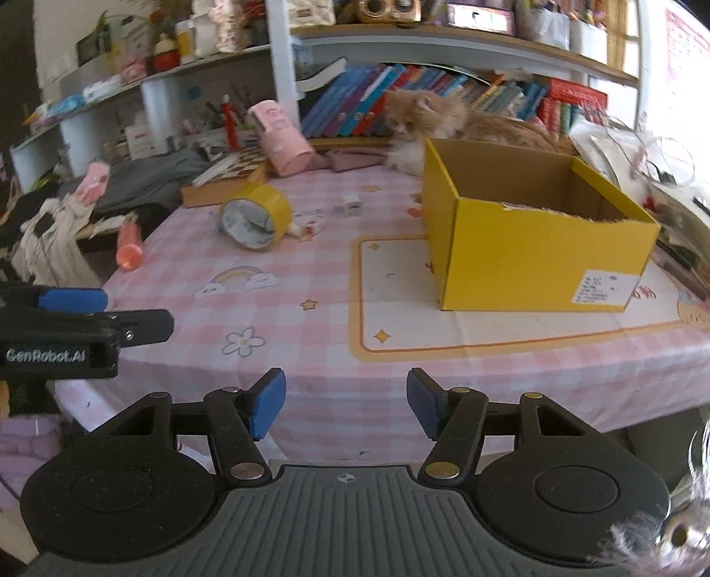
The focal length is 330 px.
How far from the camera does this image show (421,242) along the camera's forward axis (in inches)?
16.23

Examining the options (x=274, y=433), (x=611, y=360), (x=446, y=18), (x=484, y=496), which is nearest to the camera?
(x=484, y=496)

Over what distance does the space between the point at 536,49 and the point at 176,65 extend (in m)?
0.876

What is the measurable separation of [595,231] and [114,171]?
3.157ft

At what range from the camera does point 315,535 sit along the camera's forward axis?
4.1 centimetres

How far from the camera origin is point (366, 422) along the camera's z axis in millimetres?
294

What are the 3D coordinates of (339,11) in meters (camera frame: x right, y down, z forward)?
(-0.008, -0.646, 0.547)

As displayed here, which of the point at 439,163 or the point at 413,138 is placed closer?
the point at 439,163

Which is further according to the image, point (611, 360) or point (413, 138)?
point (413, 138)

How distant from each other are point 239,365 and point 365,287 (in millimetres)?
151

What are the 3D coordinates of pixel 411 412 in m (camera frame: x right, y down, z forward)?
(0.060, 0.104, 0.277)

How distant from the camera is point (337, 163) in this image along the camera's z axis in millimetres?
648

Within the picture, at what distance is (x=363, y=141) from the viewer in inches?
28.72

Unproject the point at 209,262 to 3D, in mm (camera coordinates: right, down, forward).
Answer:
(-175, -43, 409)

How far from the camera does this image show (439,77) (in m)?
0.643

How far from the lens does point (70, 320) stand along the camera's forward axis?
0.108 m

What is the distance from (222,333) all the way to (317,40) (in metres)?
0.740

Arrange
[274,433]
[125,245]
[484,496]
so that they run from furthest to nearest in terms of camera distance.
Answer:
[125,245], [274,433], [484,496]

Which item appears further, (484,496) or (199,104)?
(199,104)

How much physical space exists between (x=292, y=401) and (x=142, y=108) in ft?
3.797

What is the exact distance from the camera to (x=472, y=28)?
1.682 feet

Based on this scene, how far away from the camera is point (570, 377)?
245 mm
